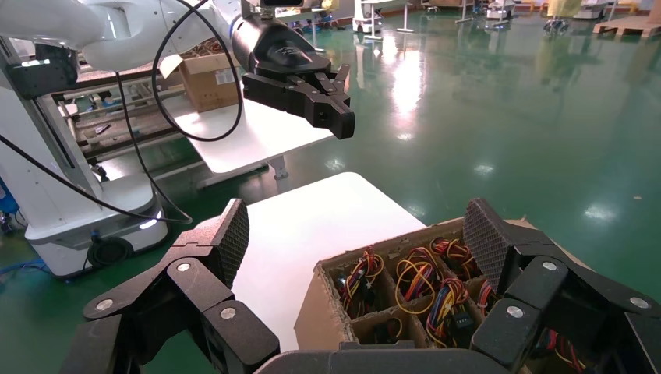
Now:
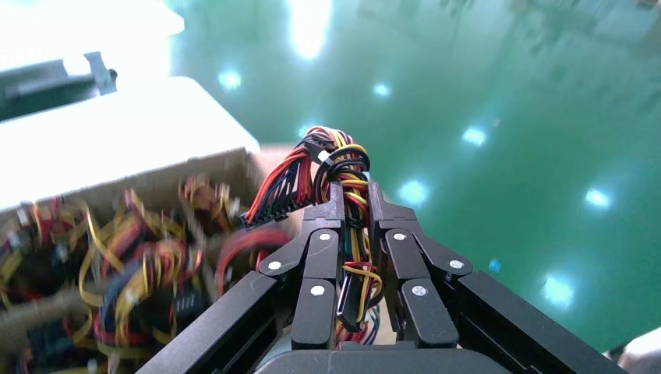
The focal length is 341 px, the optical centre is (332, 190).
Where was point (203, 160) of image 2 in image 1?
[440, 226]
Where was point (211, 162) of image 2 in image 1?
[445, 227]
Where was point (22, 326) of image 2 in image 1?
[371, 323]
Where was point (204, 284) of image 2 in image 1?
[469, 309]
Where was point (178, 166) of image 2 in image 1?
[426, 229]
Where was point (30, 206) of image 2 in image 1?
[355, 252]
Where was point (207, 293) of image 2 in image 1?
[474, 314]
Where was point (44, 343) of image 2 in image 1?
[379, 336]
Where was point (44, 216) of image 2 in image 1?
[370, 258]
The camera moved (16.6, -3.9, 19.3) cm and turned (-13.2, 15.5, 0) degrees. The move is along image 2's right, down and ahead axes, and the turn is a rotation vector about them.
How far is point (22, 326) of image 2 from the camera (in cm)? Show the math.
Match in image 1: (371, 323)
Lens distortion: small
With the camera's turn undone = (371, 323) rotated by (13.2, -15.5, 0) degrees = (278, 239)
Parallax in x = 278 - 22 = 256 px
Pixels from centre = 278 - 332 = -54 px
Depth = (focal length * move right - pixels from centre * move ahead) / parallax = (341 * 16.6 - (-54) * 19.3) / 256 = (5660.6 - (-1042.2)) / 256 = 6702.8 / 256 = 26.2 cm
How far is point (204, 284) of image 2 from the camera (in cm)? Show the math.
Match in image 1: (469, 309)
Lens distortion: small
With the camera's turn undone = (469, 309) rotated by (13.2, -15.5, 0) degrees = (366, 221)
Parallax in x = 366 - 204 = 162 px
Pixels from centre = 366 - 332 = 34 px
Depth = (focal length * move right - pixels from centre * move ahead) / parallax = (341 * 16.6 - 34 * 19.3) / 162 = (5660.6 - 656.2) / 162 = 5004.4 / 162 = 30.9 cm
